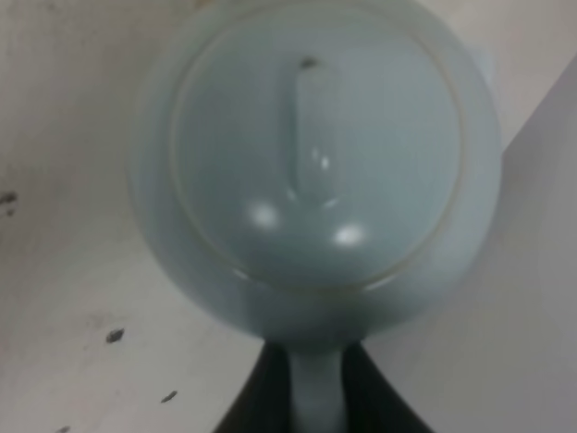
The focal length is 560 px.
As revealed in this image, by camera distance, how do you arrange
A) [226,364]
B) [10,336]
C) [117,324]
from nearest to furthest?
[10,336], [117,324], [226,364]

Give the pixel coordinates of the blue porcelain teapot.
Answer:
[314, 163]

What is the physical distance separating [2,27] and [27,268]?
0.10 m

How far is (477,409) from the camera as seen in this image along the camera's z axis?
0.48m

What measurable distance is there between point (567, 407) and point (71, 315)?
1.254 feet

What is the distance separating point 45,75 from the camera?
179 mm

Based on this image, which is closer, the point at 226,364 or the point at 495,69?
the point at 495,69

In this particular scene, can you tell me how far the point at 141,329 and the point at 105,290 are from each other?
0.147 ft

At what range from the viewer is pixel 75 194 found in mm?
215

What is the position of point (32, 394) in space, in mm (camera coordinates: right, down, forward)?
(-125, 87, 279)

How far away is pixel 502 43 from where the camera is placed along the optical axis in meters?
0.32

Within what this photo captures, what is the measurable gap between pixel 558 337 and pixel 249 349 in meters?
0.24

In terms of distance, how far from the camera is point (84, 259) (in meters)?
0.24

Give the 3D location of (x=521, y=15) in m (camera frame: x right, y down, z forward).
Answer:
(0.127, -0.110, 0.312)

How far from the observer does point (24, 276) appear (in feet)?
0.74

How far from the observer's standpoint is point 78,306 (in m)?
0.26

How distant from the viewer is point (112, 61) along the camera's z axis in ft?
0.62
